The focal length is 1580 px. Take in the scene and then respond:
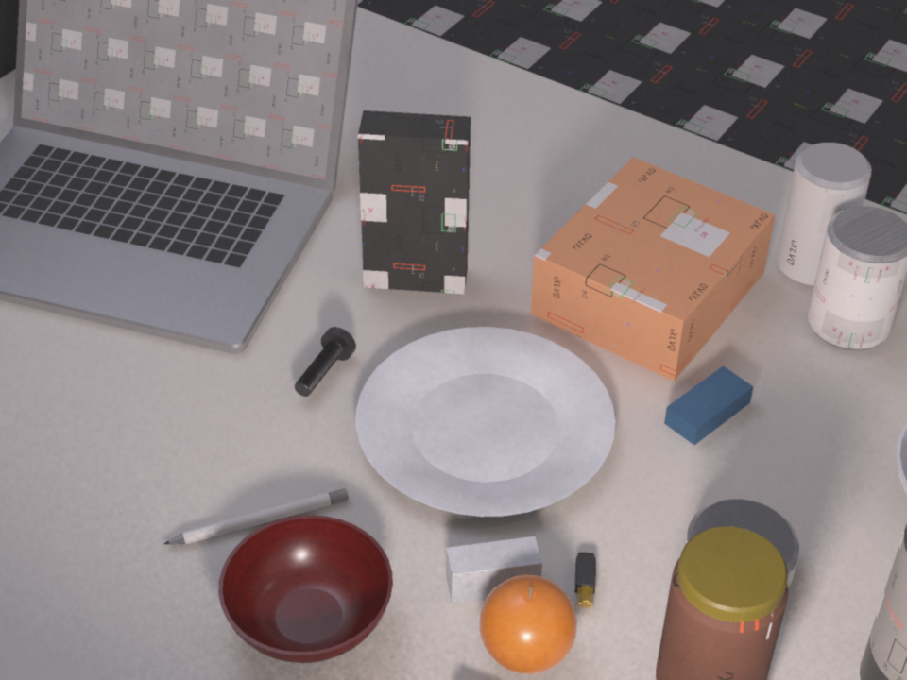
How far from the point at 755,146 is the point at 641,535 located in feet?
6.340

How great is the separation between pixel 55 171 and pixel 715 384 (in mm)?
681

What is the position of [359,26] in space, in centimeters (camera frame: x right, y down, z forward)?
(-10.5, -35.0, 176.2)

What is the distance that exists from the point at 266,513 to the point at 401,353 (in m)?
0.202

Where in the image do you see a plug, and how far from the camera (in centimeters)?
(585,579), 119.7 centimeters

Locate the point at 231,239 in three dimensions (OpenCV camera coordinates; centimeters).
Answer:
(-20.8, -9.4, 147.7)

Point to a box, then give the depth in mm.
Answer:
(651, 266), 1366 mm

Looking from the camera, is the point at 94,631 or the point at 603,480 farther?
the point at 603,480

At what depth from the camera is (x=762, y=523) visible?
3.964ft

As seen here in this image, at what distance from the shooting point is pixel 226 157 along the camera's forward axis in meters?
1.551

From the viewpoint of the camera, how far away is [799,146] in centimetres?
305.2

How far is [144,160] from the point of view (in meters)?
1.564

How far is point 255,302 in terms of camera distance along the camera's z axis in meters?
1.416

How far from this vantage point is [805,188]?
4.556 feet

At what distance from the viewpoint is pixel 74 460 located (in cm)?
129.4

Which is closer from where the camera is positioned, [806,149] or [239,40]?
[806,149]

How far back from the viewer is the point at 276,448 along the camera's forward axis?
130.6cm

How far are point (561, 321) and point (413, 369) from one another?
146 mm

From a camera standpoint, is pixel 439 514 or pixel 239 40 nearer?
pixel 439 514
